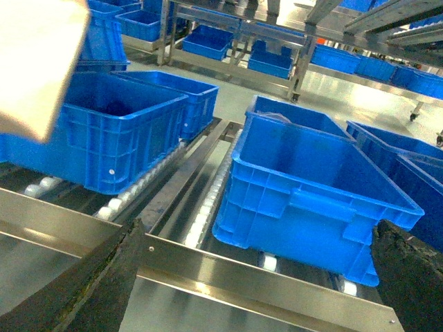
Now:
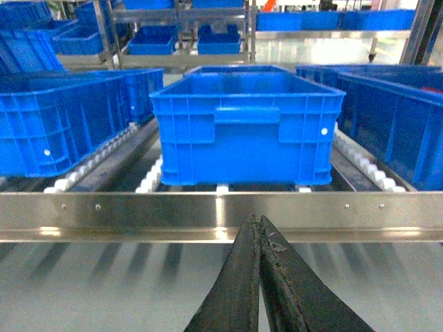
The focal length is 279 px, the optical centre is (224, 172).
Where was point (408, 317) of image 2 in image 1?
out of view
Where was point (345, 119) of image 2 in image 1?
hidden
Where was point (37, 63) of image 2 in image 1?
[106, 51]
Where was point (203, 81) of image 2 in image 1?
[264, 125]
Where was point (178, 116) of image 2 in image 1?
[254, 185]
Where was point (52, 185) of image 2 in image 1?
[107, 204]
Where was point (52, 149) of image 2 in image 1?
[117, 169]
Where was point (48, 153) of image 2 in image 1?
[112, 173]
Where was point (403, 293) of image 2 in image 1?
out of view
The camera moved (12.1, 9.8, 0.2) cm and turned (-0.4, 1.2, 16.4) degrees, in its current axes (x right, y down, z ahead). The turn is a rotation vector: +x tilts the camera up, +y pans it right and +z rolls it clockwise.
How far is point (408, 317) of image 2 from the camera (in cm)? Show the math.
In image 1: out of view, so can't triangulate
Depth by eye ~ 63.3 cm
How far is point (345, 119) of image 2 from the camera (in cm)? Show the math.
In image 1: hidden, so can't triangulate
Depth by eye ~ 81.1 cm
